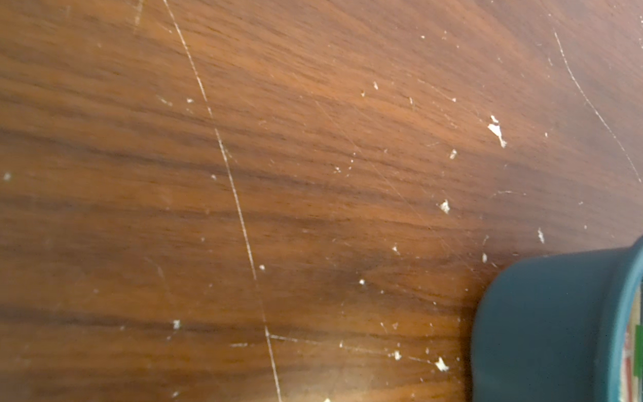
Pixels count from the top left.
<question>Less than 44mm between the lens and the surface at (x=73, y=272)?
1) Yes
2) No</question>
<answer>2) No</answer>
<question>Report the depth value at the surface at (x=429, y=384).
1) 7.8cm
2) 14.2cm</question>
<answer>2) 14.2cm</answer>
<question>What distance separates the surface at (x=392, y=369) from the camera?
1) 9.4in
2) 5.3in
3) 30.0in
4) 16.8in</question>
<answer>2) 5.3in</answer>
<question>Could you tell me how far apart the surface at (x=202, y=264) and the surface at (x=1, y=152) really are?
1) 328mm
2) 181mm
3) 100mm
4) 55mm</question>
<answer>4) 55mm</answer>
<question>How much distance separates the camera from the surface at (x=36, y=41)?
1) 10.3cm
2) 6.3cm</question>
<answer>1) 10.3cm</answer>
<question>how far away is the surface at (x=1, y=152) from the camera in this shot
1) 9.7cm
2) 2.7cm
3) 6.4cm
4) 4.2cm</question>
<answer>1) 9.7cm</answer>
